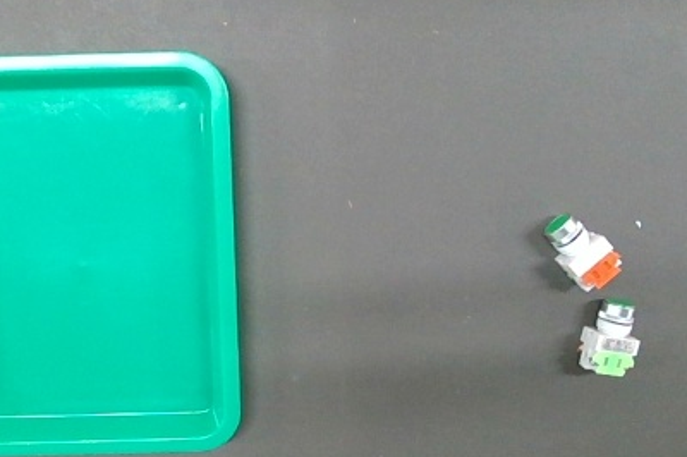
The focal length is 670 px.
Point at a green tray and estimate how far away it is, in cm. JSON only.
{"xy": [64, 179], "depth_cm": 55.2}
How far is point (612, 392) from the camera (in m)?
0.604
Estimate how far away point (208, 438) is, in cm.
57.7
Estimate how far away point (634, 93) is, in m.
0.541
